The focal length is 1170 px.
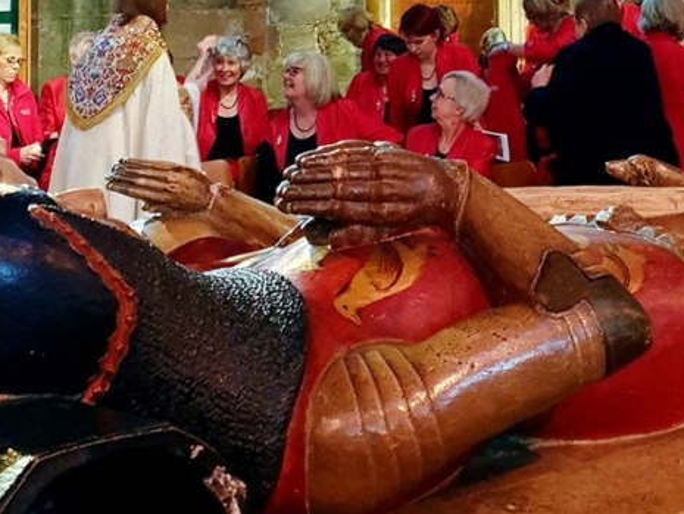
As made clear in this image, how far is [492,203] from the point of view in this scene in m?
1.80

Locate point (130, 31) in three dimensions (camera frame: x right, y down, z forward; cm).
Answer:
(-82, -87, 452)

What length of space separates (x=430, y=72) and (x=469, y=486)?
440 cm

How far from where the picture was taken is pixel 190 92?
18.7 ft

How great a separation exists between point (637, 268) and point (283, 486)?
2.46ft

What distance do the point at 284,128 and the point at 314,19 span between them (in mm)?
5028

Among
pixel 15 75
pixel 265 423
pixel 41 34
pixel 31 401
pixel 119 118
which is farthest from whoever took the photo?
pixel 41 34

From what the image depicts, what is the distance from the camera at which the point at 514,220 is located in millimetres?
1793

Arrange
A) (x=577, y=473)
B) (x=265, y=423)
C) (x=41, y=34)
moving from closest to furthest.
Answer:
1. (x=265, y=423)
2. (x=577, y=473)
3. (x=41, y=34)

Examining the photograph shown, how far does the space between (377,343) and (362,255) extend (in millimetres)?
187

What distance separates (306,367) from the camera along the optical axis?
162 cm

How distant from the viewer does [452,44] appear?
20.8ft

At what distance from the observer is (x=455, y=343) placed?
163 centimetres

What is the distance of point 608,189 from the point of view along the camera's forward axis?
2.99 metres

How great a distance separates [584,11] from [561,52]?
200 millimetres

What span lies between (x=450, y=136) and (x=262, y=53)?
17.6ft

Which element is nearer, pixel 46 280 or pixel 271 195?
pixel 46 280

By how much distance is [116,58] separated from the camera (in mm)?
4486

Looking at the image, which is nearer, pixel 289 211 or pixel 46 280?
pixel 46 280

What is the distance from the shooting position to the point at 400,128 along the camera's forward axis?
6049 mm

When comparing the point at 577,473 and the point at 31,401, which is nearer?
the point at 31,401

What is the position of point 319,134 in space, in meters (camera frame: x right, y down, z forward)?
(-0.10, -0.53, 5.08)

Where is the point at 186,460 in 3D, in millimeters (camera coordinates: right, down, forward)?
(-161, 210, 1223)
